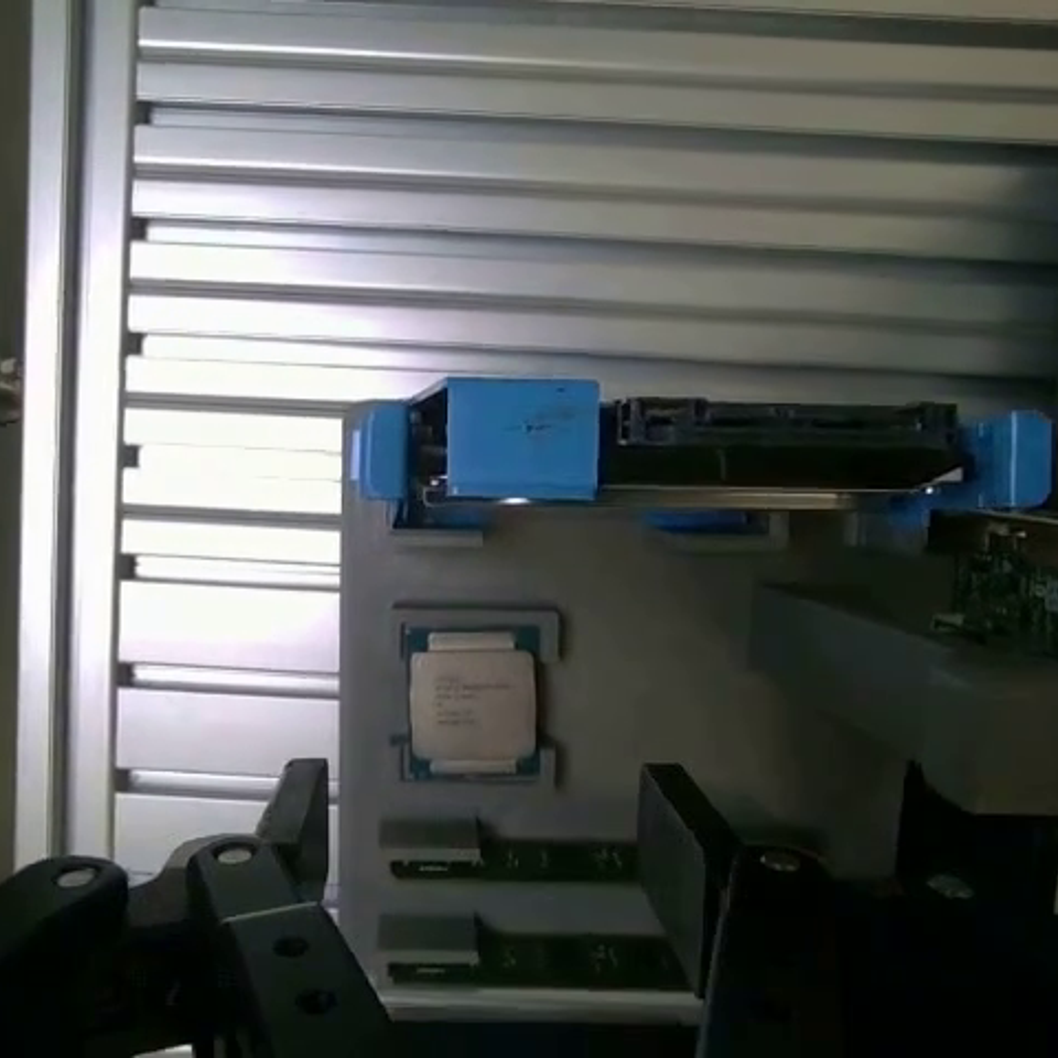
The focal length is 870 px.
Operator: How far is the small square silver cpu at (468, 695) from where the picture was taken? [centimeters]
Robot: 29.3 cm
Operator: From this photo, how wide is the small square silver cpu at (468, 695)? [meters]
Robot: 0.042 m
